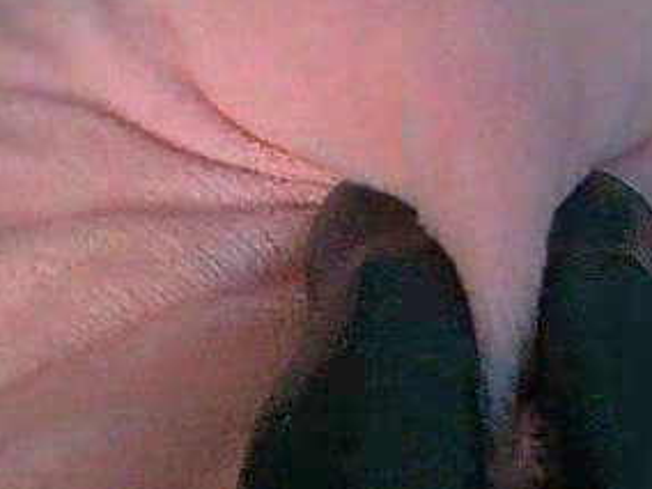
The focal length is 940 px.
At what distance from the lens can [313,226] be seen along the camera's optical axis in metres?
0.10

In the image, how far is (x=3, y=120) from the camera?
0.12m

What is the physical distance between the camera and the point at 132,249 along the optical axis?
10.6cm

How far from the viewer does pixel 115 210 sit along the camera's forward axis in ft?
0.36

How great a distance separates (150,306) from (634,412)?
0.191 ft

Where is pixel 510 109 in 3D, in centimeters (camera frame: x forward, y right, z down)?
(8.3, 1.7, -1.2)

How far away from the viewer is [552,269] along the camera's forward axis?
72 millimetres

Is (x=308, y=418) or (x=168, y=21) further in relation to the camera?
(x=168, y=21)

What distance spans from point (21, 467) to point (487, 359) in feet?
0.15

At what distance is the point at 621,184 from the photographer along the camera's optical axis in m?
0.08

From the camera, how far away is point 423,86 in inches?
3.50

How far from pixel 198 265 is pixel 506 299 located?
0.04 meters

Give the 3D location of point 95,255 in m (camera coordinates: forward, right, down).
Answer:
(0.106, -0.025, 0.001)

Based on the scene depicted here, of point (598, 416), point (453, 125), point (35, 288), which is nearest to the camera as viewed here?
point (598, 416)

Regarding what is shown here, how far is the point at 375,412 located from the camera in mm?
62

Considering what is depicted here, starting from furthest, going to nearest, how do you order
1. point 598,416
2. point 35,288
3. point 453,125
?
point 35,288, point 453,125, point 598,416

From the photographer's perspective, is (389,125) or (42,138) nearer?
(389,125)

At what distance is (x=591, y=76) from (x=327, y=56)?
2.8 cm

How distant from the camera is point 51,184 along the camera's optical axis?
11.3 cm

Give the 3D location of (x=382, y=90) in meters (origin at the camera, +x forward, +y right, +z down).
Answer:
(0.093, 0.006, -0.015)

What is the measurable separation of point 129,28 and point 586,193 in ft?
0.21

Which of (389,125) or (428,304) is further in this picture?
(389,125)

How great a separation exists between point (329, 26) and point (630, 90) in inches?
1.34
